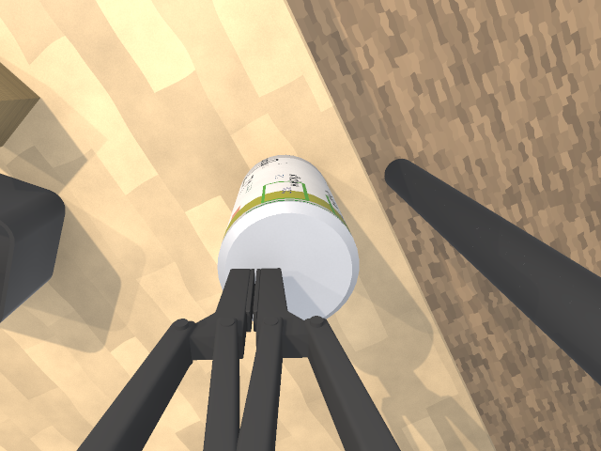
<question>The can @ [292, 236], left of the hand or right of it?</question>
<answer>Right.</answer>
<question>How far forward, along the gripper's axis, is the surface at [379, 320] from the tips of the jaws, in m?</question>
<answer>Around 0.126 metres to go.</answer>
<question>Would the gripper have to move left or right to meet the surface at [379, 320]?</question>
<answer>The surface at [379, 320]? right.</answer>
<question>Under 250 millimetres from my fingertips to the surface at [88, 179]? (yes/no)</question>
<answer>Yes</answer>
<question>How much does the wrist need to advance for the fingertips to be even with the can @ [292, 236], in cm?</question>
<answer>It's 0.7 centimetres.</answer>
